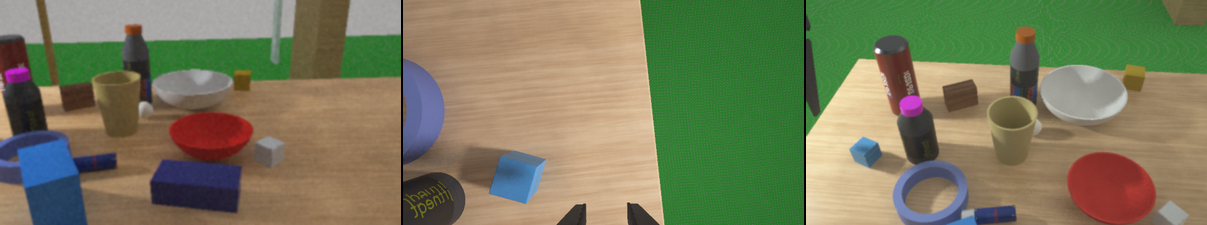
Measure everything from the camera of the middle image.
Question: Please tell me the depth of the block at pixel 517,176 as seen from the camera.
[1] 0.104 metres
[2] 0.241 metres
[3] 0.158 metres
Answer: 3

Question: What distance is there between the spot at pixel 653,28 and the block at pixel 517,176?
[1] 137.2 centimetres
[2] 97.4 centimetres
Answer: 2

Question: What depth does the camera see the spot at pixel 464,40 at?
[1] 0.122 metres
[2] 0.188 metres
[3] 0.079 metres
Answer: 2

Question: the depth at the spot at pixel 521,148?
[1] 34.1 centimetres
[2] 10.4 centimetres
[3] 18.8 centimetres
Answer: 3

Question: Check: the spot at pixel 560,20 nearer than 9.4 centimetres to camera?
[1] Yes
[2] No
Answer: 2

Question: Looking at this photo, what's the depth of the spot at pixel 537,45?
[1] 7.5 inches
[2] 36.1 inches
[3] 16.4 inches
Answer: 1

